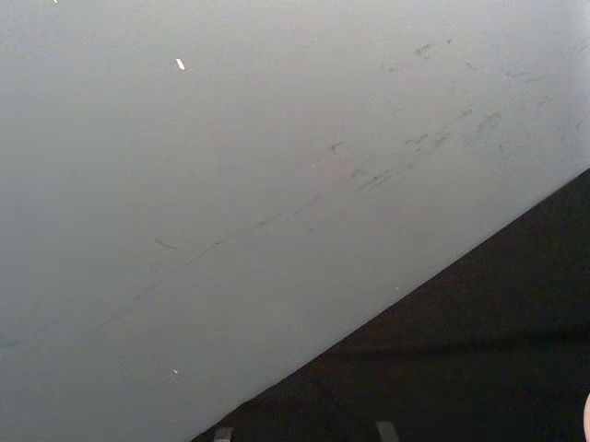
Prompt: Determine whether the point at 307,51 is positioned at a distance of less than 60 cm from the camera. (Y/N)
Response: Y

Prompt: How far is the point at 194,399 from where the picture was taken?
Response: around 0.381 m

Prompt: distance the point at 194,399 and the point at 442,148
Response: around 0.412 m

